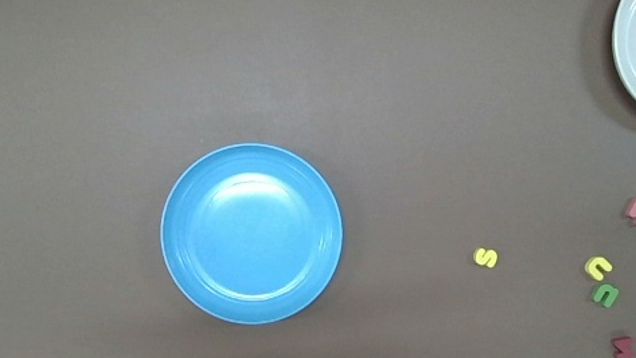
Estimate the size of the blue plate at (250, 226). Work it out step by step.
Actual size ≈ 19.7 cm
Edges: (162, 234), (342, 234)
Apparent size = 342 − 162 = 180 px
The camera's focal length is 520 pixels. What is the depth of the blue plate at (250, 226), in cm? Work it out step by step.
Depth = focal length × actual size / apparent size = 520 × 19.7 / 180 = 56.9 cm
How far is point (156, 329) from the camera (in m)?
0.597
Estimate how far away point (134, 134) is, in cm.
57.6
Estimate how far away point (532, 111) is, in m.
0.579
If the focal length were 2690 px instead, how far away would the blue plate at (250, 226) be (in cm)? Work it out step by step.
Depth = focal length × actual size / apparent size = 2690 × 19.7 / 180 = 294.4 cm
